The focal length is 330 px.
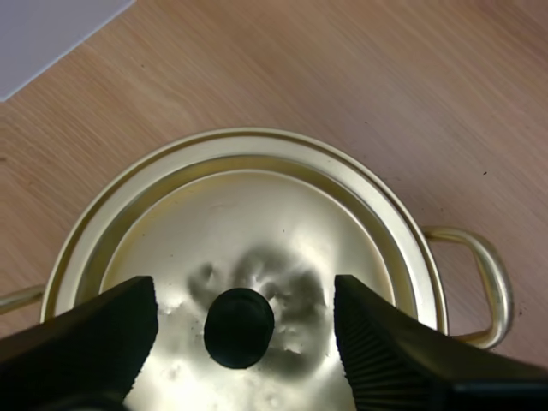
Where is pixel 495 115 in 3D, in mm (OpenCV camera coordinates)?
(157, -65, 240)

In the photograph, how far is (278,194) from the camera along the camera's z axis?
155 millimetres

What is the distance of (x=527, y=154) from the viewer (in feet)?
0.774

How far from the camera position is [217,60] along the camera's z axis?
240 millimetres

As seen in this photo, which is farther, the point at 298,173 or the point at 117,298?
the point at 298,173

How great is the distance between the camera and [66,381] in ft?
0.239

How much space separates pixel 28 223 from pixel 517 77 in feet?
1.180

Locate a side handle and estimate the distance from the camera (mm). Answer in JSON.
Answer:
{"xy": [497, 282], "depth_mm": 131}

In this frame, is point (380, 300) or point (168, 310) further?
point (168, 310)

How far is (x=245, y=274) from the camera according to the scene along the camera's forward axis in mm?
145

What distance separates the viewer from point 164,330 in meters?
0.143

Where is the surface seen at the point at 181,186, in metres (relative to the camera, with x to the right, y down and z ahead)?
(-0.046, -0.009, 0.154)

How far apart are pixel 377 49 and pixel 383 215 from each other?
156 millimetres

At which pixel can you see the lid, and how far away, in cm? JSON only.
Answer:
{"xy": [248, 223], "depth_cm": 15.1}

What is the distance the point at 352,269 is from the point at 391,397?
0.077 meters

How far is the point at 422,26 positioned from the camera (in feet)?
0.820

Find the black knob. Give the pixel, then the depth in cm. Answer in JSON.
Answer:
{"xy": [239, 327], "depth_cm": 12.1}

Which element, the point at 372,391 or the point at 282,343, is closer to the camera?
the point at 372,391

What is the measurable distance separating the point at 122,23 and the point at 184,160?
0.526 ft

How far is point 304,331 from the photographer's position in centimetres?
14.1
